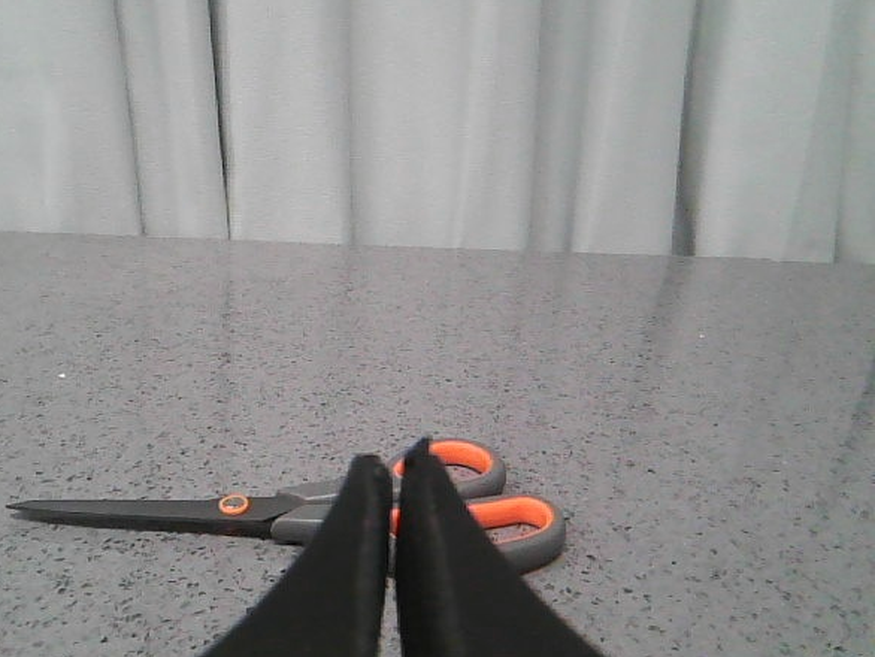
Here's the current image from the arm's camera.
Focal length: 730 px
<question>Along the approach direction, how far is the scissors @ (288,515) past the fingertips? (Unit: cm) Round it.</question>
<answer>About 12 cm</answer>
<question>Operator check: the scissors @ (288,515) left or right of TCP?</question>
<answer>Left</answer>
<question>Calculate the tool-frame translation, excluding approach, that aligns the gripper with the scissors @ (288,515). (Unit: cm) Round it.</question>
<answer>Left: 4 cm, then down: 9 cm</answer>
